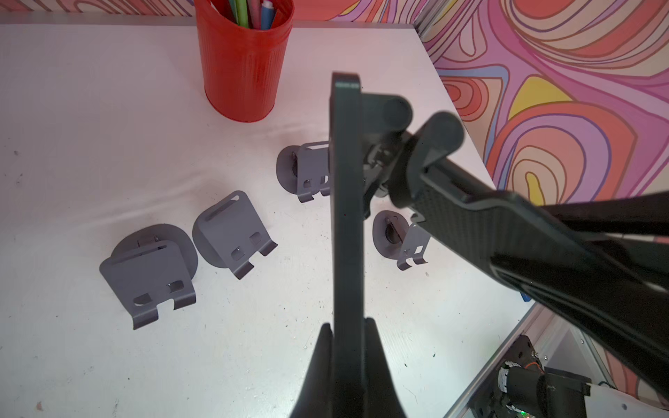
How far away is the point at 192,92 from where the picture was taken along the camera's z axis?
35.3 cm

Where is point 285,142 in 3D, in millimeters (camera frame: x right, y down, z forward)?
(-85, -99, 391)

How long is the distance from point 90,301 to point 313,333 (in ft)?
0.833

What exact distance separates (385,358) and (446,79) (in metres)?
0.766

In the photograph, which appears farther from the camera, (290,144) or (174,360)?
(290,144)

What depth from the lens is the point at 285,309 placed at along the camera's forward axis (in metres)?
0.322

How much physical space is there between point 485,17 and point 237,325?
0.776m

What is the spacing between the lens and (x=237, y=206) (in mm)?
264

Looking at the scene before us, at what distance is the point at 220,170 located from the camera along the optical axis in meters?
0.338

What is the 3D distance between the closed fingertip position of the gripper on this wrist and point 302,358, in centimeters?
26.5

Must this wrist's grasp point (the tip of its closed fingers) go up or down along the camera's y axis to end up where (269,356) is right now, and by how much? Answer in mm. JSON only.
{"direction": "down", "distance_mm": 131}

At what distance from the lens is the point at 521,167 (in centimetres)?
57.7

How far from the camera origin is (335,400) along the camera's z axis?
6.4 centimetres

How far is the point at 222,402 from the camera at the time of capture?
269mm

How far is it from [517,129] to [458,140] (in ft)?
2.083

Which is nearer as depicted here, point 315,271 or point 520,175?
point 315,271

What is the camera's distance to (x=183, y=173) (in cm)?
31.8

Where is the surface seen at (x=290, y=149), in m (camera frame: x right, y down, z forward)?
(-0.076, -0.087, 0.390)

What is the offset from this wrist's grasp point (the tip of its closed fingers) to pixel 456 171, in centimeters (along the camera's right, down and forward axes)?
(5.2, -6.4, 0.6)

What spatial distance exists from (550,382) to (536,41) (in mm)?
594

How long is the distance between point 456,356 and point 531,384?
0.110m

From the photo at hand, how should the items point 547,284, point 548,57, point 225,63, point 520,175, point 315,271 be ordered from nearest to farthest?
point 547,284, point 225,63, point 315,271, point 548,57, point 520,175

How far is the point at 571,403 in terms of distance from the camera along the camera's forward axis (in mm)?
316

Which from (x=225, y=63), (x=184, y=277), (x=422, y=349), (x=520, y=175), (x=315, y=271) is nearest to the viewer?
(x=184, y=277)

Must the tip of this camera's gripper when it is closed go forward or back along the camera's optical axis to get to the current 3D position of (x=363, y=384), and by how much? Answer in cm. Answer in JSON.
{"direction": "back", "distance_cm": 2.5}

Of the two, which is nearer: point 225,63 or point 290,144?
point 225,63

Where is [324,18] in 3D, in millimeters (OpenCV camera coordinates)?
(-25, -393, 524)
